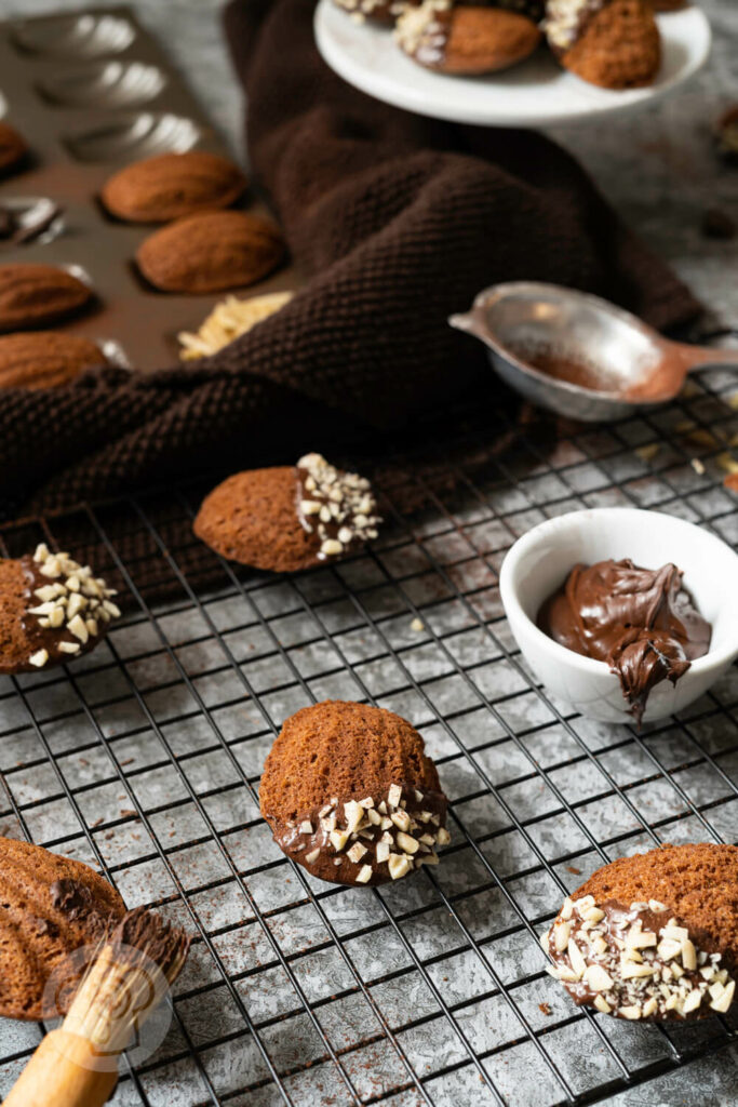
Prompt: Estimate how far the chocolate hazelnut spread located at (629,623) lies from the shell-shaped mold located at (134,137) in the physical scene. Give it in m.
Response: 0.435 metres.

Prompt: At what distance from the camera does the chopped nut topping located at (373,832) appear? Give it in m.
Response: 0.506 metres.

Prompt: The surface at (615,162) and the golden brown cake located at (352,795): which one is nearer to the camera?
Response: The golden brown cake located at (352,795).

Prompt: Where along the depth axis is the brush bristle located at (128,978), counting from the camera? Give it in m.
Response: 0.470 metres.

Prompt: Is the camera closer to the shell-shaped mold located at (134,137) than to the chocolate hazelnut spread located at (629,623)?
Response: No.

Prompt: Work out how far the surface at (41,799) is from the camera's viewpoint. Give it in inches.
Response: 21.4 inches.

